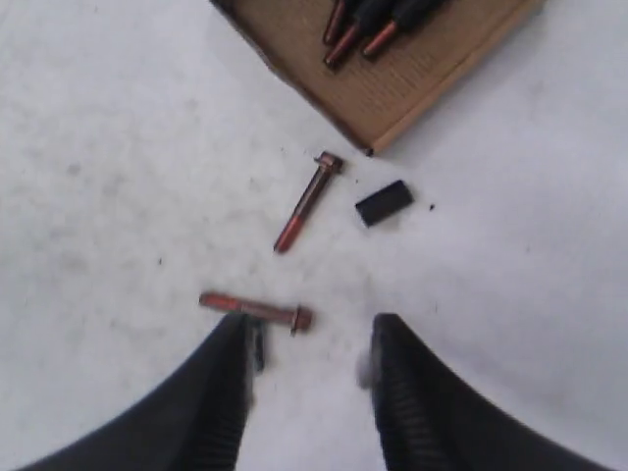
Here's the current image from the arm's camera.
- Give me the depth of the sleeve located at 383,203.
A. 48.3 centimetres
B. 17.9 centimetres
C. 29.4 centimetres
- C
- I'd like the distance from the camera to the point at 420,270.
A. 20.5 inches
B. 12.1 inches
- B
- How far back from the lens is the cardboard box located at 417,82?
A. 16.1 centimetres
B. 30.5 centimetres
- B
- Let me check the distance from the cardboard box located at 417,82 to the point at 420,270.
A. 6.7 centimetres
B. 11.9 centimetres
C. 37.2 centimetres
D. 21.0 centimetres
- B
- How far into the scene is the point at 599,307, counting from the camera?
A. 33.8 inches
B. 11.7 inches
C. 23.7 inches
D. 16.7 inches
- B
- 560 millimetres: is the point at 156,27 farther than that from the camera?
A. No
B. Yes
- A
